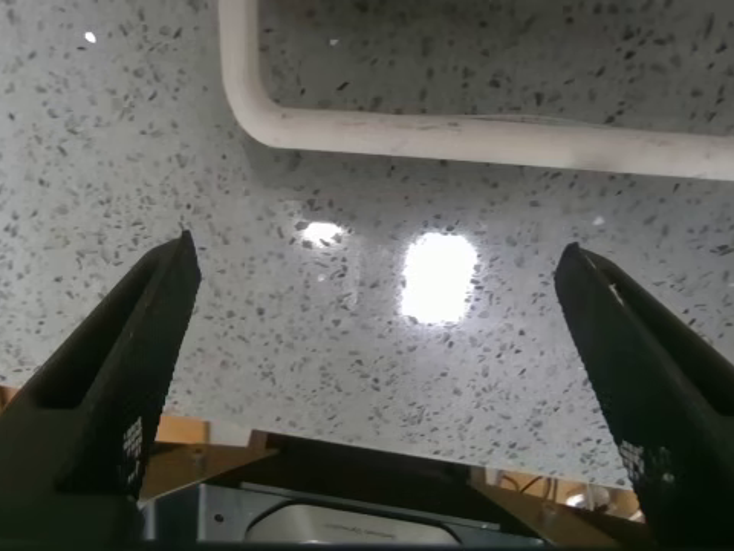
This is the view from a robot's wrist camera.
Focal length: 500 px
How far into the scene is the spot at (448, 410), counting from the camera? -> 20.3 centimeters
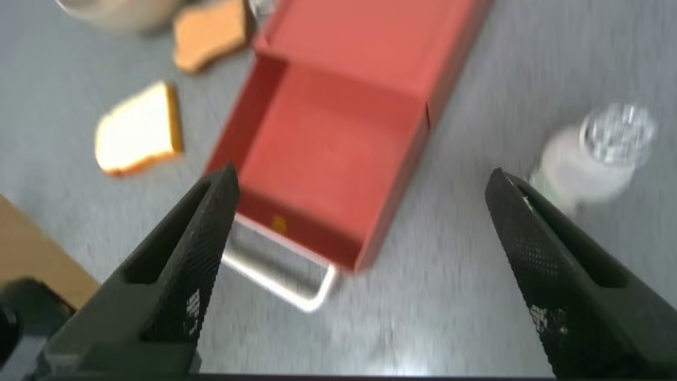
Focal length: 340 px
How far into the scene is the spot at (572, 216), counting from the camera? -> 30.3 centimeters
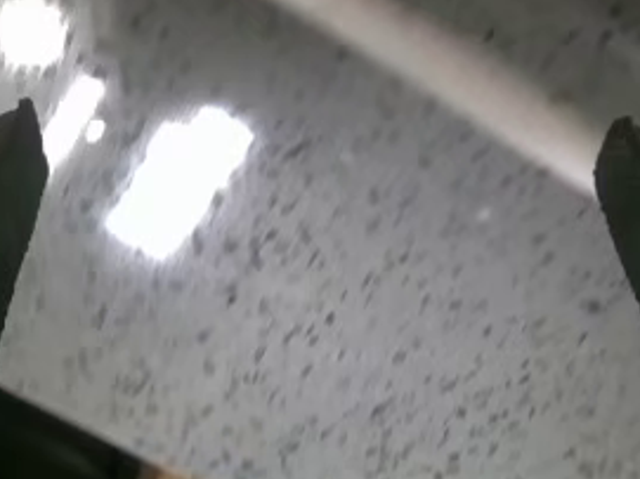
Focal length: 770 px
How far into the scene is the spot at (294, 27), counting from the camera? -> 16.7 centimeters
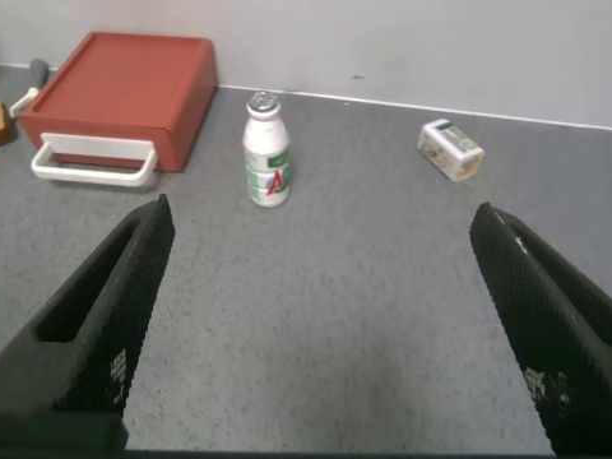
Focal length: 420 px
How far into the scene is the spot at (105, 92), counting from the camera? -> 53.6 centimeters
